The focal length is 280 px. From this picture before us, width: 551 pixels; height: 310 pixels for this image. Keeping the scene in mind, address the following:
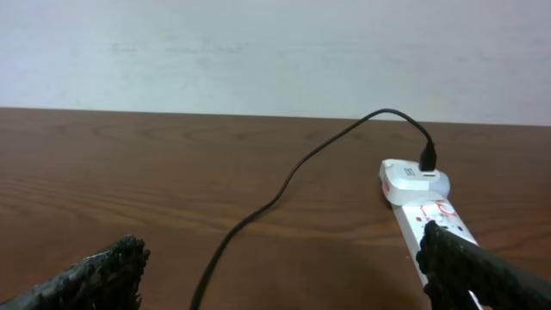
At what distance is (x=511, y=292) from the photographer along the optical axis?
0.059m

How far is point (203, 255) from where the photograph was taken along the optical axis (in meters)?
0.303

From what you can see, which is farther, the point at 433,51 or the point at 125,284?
the point at 433,51

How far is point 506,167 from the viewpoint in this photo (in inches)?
17.16

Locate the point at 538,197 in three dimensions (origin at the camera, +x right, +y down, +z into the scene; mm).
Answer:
(359, 60, 374)

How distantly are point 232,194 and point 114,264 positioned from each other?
319 mm

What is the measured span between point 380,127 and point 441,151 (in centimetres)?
12.3

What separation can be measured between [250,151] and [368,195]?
0.705 feet

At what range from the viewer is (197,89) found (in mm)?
617

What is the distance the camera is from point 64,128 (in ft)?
1.960

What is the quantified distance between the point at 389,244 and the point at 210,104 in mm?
471

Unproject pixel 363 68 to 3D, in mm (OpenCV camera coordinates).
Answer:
(182, -170, 557)

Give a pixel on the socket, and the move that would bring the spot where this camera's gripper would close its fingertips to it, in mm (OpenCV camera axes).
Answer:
(413, 185), offset (159, 1, 219)

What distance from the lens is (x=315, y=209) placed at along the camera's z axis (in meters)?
0.362

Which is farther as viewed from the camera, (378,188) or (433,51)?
(433,51)

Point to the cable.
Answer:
[284,185]

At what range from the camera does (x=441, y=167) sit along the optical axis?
44.2 cm

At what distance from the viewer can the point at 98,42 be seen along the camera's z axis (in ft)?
1.925

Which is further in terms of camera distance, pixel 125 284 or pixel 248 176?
pixel 248 176
